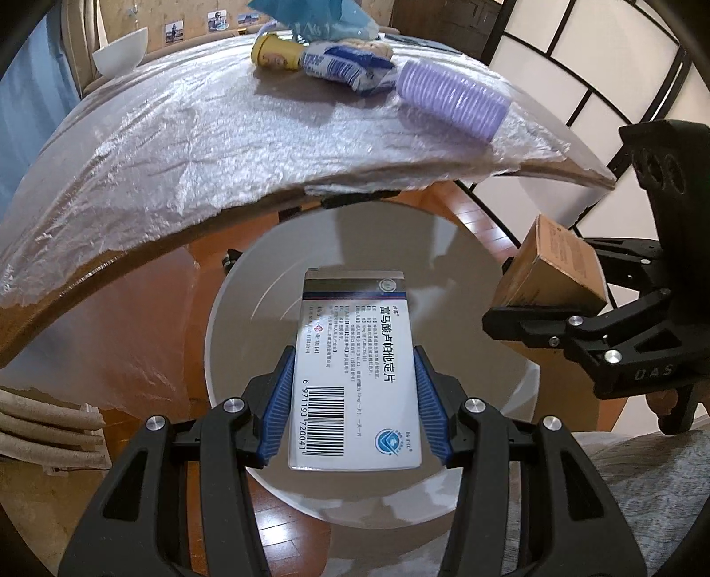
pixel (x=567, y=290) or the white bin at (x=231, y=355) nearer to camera Pixel (x=567, y=290)
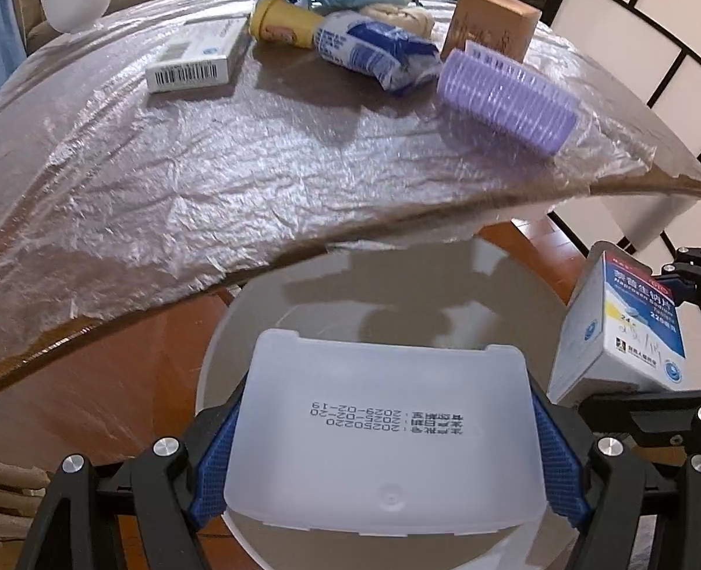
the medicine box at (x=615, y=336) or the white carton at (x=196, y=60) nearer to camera The medicine box
